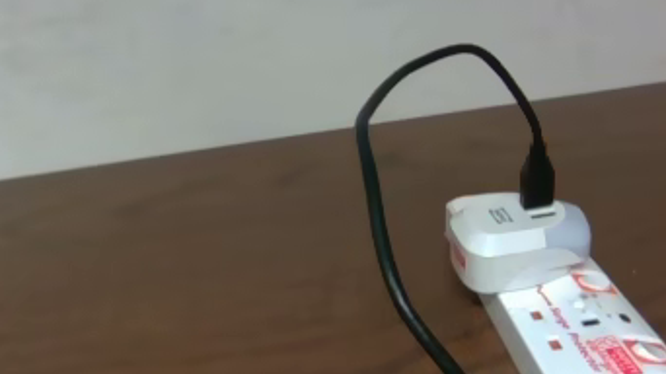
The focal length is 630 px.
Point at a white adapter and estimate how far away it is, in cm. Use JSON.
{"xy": [515, 246], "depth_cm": 33.0}
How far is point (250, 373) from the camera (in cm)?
35.7
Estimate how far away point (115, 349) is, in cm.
39.5
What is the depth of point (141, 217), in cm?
53.9
